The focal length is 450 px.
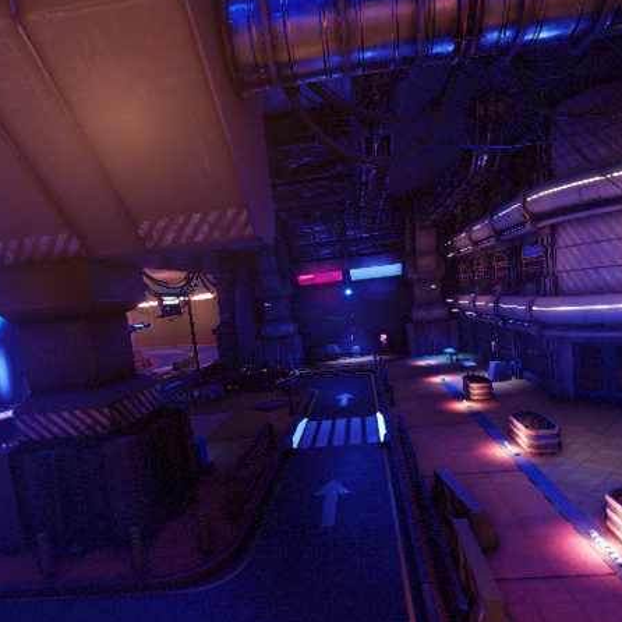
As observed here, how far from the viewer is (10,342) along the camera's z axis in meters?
37.4

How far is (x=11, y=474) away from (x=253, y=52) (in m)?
11.7

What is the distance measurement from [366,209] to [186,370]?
28723 mm

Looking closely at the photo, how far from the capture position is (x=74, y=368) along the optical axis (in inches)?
477

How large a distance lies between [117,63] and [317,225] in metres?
29.6

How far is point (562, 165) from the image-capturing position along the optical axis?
18.5m

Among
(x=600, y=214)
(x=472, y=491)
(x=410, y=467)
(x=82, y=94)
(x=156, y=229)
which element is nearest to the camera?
(x=82, y=94)

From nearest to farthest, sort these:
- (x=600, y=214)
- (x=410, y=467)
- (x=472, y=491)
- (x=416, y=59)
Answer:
(x=416, y=59), (x=472, y=491), (x=410, y=467), (x=600, y=214)

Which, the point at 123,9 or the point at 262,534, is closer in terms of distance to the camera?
the point at 123,9

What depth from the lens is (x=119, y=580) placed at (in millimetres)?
9619

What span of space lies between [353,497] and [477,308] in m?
19.7

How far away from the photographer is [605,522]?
9597 millimetres

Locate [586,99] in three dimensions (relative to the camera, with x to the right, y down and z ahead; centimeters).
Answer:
(1050, -794, 1741)

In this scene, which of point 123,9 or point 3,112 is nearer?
point 123,9

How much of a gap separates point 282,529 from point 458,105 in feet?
55.4

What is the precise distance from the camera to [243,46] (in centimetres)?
962

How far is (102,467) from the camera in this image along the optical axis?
11.3m

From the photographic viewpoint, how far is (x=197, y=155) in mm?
9599

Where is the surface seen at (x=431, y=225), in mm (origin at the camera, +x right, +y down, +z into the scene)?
(9136, -6305, 34031)

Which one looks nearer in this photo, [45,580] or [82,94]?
[82,94]

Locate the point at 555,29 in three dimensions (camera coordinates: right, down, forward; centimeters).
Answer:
(496, -563, 939)

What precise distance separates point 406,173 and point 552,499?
71.5 feet

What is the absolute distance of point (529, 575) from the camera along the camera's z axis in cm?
815
